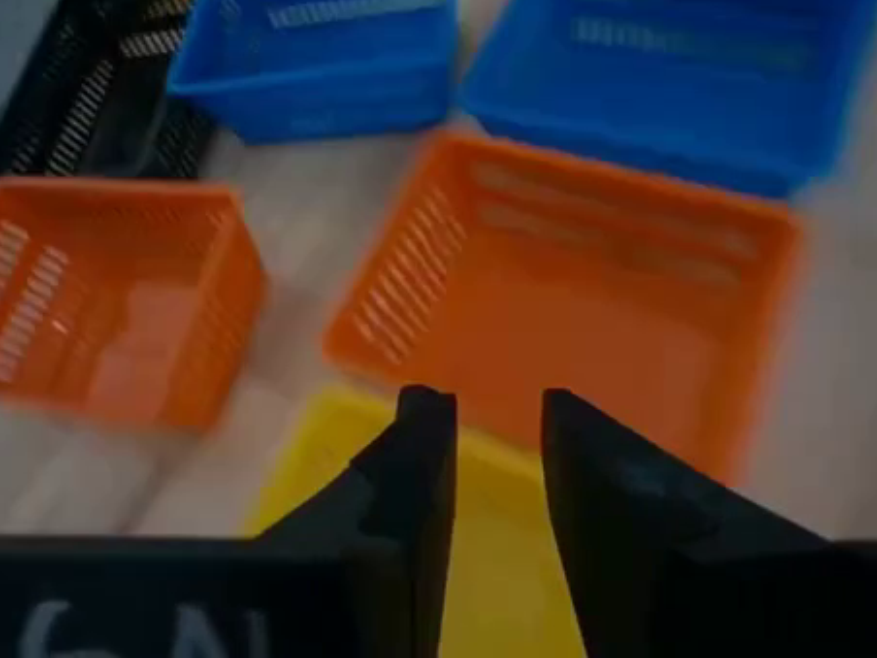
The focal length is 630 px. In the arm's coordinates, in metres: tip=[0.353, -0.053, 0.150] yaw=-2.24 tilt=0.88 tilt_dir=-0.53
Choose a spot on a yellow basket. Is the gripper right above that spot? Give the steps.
Yellow basket: pixel (509, 618)
Spot straight below the gripper: (547, 562)
Offset right in the image: about -0.015 m
Offset up in the image: about -0.020 m
Image right, in the arm's axes = (cos(yaw), sin(yaw)) = (cos(-2.24), sin(-2.24)) = (-0.620, -0.784)
Image up, in the arm's axes = (-sin(yaw), cos(yaw)) = (0.784, -0.620)
Move = offset right * image right + offset up * image up = -0.015 * (-0.620, -0.784) + (-0.020) * (0.784, -0.620) = (-0.006, 0.024) m
New position = tip + move = (0.353, -0.053) + (-0.006, 0.024) = (0.347, -0.029) m
Distance to move = sqrt((-0.006)^2 + 0.024^2) = 0.025 m
Lined up (within 0.02 m)? 0.025 >= 0.02, so no
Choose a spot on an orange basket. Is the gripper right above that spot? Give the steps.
Orange basket: pixel (90, 315)
Spot straight below the gripper: (547, 562)
Offset right in the image: about -0.240 m
Offset up in the image: about 0.134 m
Image right, in the arm's axes = (cos(yaw), sin(yaw)) = (cos(-2.24), sin(-2.24)) = (-0.620, -0.784)
Image up, in the arm's axes = (-sin(yaw), cos(yaw)) = (0.784, -0.620)
Move = offset right * image right + offset up * image up = -0.240 * (-0.620, -0.784) + 0.134 * (0.784, -0.620) = (0.254, 0.105) m
New position = tip + move = (0.353, -0.053) + (0.254, 0.105) = (0.607, 0.052) m
Distance to move = sqrt(0.254^2 + 0.105^2) = 0.275 m
Lined up (within 0.02 m)? 0.275 >= 0.02, so no
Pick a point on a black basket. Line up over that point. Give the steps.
Black basket: pixel (94, 123)
Spot straight below the gripper: (547, 562)
Offset right in the image: about -0.278 m
Offset up in the image: about 0.282 m
Image right, in the arm's axes = (cos(yaw), sin(yaw)) = (cos(-2.24), sin(-2.24)) = (-0.620, -0.784)
Image up, in the arm's axes = (-sin(yaw), cos(yaw)) = (0.784, -0.620)
Move = offset right * image right + offset up * image up = -0.278 * (-0.620, -0.784) + 0.282 * (0.784, -0.620) = (0.393, 0.043) m
New position = tip + move = (0.353, -0.053) + (0.393, 0.043) = (0.746, -0.010) m
Distance to move = sqrt(0.393^2 + 0.043^2) = 0.395 m
Lined up to begin with (within 0.02 m)? 0.395 >= 0.02, so no
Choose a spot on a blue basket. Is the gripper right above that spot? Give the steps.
Blue basket: pixel (297, 55)
Spot straight below the gripper: (547, 562)
Offset right in the image: about -0.135 m
Offset up in the image: about 0.309 m
Image right, in the arm's axes = (cos(yaw), sin(yaw)) = (cos(-2.24), sin(-2.24)) = (-0.620, -0.784)
Image up, in the arm's axes = (-sin(yaw), cos(yaw)) = (0.784, -0.620)
Move = offset right * image right + offset up * image up = -0.135 * (-0.620, -0.784) + 0.309 * (0.784, -0.620) = (0.326, -0.086) m
New position = tip + move = (0.353, -0.053) + (0.326, -0.086) = (0.679, -0.139) m
Distance to move = sqrt(0.326^2 + (-0.086)^2) = 0.337 m
Lined up (within 0.02 m)? 0.337 >= 0.02, so no
